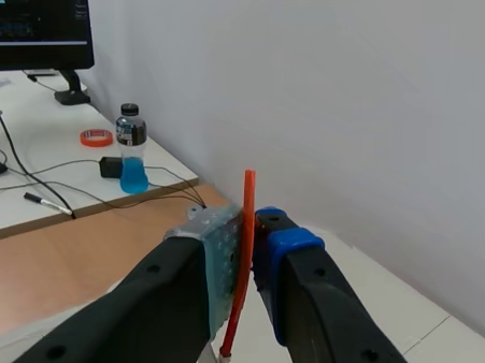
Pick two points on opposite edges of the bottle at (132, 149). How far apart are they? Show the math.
Actual size ~ 22.8 cm
Endpoints: (131, 103), (133, 193)
Size in the image = sqrt((133 - 131)**2 + (193 - 103)**2) = 90 px
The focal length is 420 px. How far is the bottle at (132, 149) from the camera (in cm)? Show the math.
Depth = focal length * actual size / size in the image = 420 * 22.8 / 90 = 106.4 cm
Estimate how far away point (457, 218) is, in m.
0.66
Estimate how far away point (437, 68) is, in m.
0.61
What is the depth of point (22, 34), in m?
1.16
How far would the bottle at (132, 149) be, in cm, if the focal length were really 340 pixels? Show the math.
Depth = focal length * actual size / size in the image = 340 * 22.8 / 90 = 86.1 cm
